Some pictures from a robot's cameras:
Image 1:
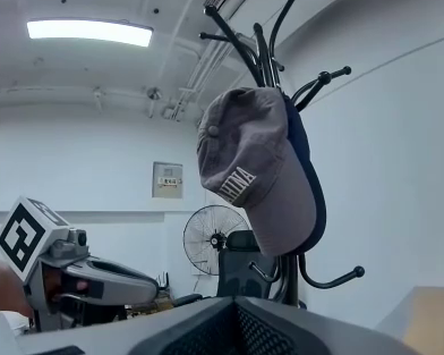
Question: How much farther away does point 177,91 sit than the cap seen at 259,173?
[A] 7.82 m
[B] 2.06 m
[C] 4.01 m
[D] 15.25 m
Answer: B

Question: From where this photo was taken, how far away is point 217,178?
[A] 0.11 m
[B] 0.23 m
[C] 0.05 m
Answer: B

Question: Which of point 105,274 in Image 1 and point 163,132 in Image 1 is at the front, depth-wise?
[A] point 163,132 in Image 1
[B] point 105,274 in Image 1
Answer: B

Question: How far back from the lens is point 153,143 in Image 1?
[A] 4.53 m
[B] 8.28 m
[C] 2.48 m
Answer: C

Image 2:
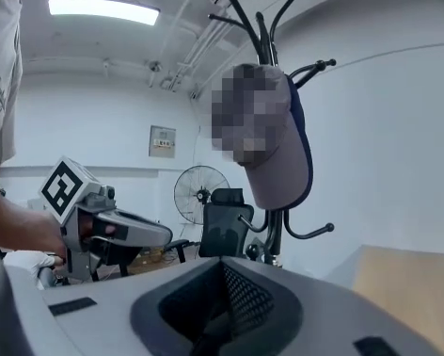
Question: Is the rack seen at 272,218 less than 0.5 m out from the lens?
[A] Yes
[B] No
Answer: A

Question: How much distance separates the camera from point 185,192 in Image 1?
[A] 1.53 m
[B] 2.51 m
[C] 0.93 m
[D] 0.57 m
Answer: B

